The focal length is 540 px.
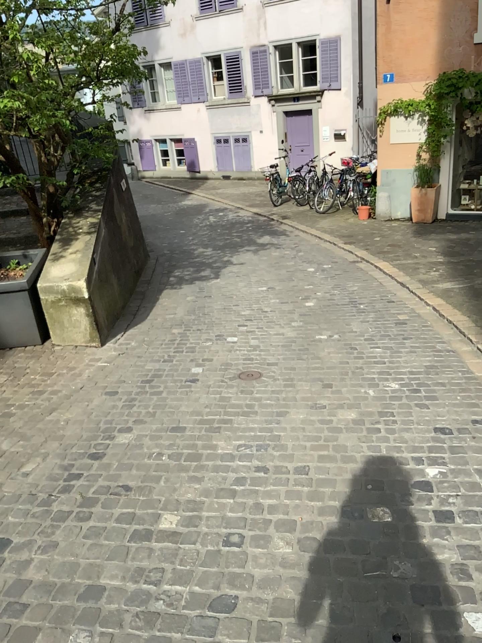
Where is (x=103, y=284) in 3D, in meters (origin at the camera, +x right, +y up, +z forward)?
(-1.23, 0.28, 4.83)

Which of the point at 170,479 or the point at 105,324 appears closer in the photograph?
the point at 170,479

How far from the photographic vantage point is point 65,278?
14.6 feet

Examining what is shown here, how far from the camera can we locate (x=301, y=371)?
3834 mm

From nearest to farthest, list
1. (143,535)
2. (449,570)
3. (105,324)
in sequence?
(449,570) < (143,535) < (105,324)

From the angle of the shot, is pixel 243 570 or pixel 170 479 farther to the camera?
pixel 170 479

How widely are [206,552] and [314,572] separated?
437 mm

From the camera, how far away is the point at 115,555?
2174mm

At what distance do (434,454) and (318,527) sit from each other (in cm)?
80

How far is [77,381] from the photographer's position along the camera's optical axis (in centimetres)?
388

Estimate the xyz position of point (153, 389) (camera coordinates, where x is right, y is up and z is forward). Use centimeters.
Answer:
(-60, -51, 369)

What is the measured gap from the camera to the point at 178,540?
2232 mm

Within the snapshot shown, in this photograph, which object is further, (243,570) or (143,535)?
(143,535)

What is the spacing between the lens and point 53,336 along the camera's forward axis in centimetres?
455

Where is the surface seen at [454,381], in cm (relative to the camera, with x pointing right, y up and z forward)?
(141, -44, 352)

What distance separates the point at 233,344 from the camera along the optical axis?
14.6 feet

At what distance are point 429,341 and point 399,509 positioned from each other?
7.39 ft

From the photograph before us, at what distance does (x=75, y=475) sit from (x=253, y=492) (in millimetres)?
937

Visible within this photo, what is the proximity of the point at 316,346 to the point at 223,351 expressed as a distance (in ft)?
2.44

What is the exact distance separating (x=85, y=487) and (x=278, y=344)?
2.15 metres

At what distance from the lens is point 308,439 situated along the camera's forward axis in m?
2.92

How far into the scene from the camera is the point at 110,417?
334 cm

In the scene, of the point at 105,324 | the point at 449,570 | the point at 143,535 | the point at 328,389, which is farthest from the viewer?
the point at 105,324
